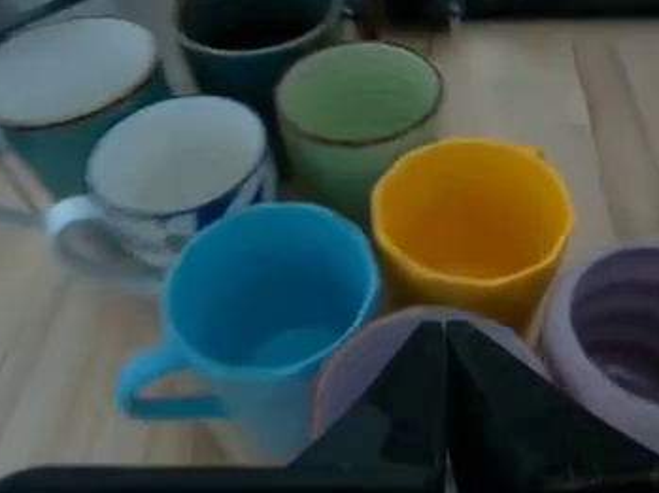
Q: If this photo were rotated 90 degrees counterclockwise, would the blue-and-white mug at (180, 167) be below or above the green mug at (361, 91)?
A: Below
Q: A horizontal line sweeps down the photo from the top edge. Which of the bright blue mug at (272, 280) or the green mug at (361, 91) does it touch first?
A: The green mug
Q: Counting sideways only, which of the green mug at (361, 91) or the blue-and-white mug at (180, 167) sits farther from the left side of the frame?
A: The green mug
